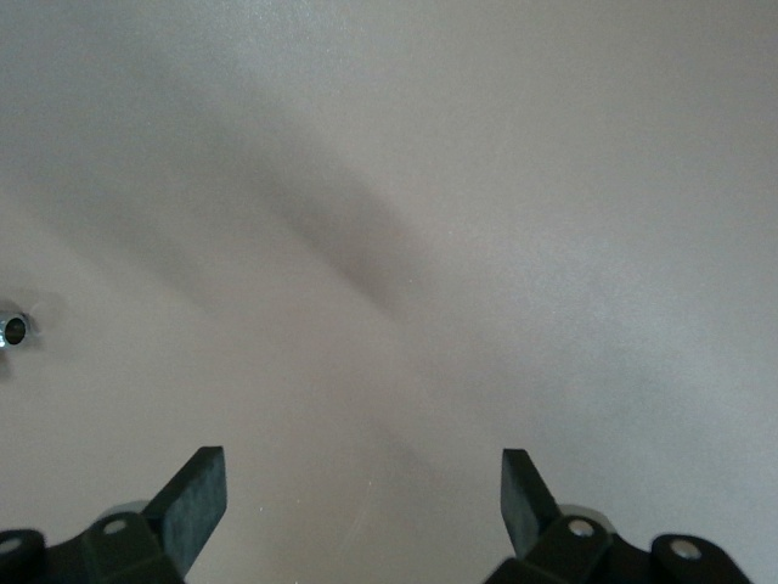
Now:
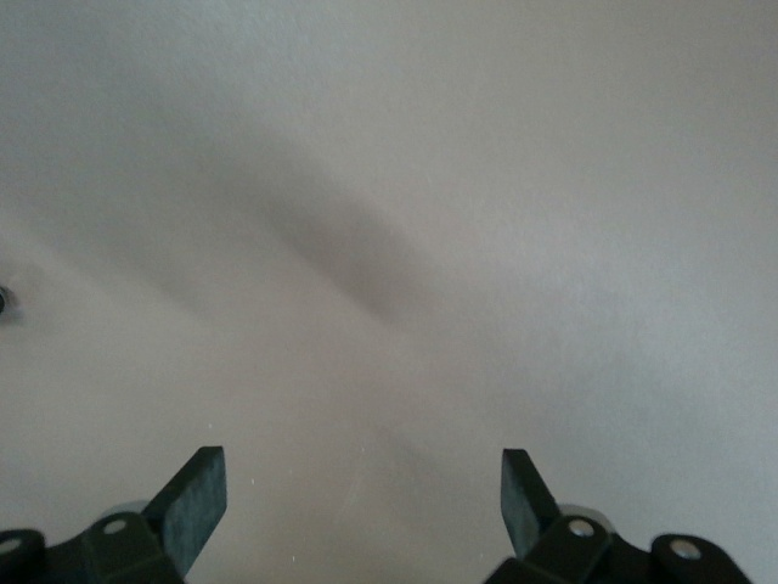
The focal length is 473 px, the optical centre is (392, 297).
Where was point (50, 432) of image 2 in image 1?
[64, 454]
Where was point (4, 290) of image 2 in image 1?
[26, 317]
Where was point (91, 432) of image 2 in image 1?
[105, 456]
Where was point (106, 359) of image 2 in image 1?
[123, 387]
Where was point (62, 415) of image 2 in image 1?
[77, 438]
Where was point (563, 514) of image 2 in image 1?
on the gripper
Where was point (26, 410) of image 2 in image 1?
[41, 432]
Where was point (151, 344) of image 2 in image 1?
[168, 375]
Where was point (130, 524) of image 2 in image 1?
on the gripper
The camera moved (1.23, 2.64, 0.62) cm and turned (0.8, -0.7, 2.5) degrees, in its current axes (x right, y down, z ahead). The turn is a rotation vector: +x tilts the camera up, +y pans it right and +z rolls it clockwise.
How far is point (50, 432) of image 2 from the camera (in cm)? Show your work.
In image 1: (64, 454)
Lens distortion: small
Corrected for the turn = (64, 454) rotated by (-0.8, 0.7, -2.5) degrees = (78, 474)
Disparity in y = 474 - 432 = 42 px
Pixels from centre = 474 - 297 = 177 px
Depth = (focal length · move down - pixels from centre · move ahead) / disparity = (473 · 2.64 - 177 · 0.62) / 42 = (1248.72 - 109.74) / 42 = 1138.98 / 42 = 27.1 cm
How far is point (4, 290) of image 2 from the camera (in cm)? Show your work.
In image 1: (26, 317)
Lens distortion: small
Corrected for the turn = (26, 317) rotated by (-0.8, 0.7, -2.5) degrees = (36, 339)
Disparity in y = 339 - 290 = 49 px
Pixels from centre = 339 - 297 = 42 px
Depth = (focal length · move down - pixels from centre · move ahead) / disparity = (473 · 2.64 - 42 · 0.62) / 49 = (1248.72 - 26.04) / 49 = 1222.68 / 49 = 25.0 cm
